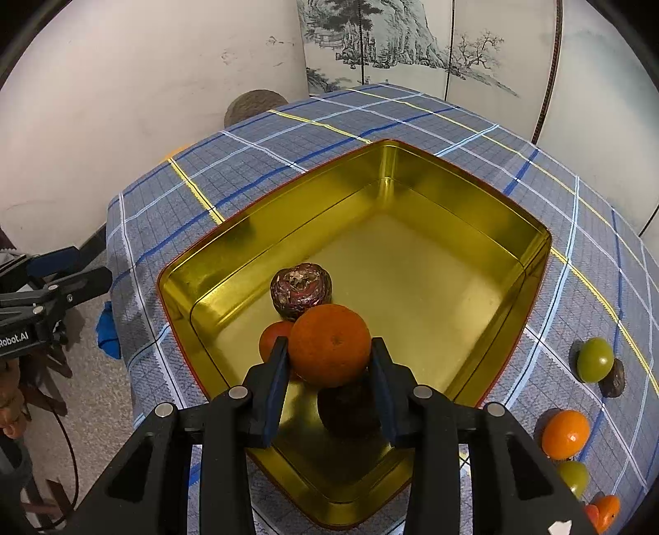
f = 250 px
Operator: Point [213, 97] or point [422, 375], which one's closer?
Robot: Point [422, 375].
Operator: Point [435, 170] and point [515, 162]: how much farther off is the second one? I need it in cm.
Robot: 8.6 cm.
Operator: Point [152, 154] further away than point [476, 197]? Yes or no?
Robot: Yes.
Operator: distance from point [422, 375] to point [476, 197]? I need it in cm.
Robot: 15.2 cm.
